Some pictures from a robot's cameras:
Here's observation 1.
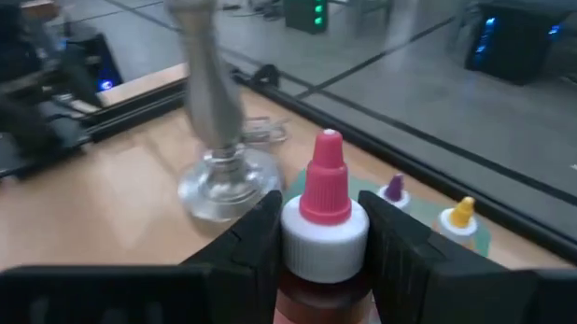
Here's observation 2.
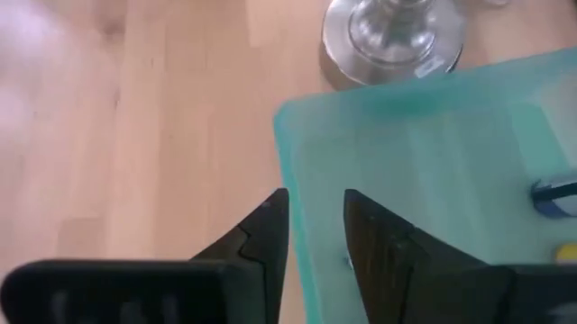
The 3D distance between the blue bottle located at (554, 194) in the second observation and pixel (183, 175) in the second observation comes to 12.1 inches.
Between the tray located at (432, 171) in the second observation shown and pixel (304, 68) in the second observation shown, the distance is 6.1 inches.
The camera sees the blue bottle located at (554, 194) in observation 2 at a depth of 8.7 inches.
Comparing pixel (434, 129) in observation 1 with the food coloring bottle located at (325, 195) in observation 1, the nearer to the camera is the food coloring bottle located at (325, 195) in observation 1.
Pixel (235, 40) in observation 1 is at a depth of 129.3 inches.
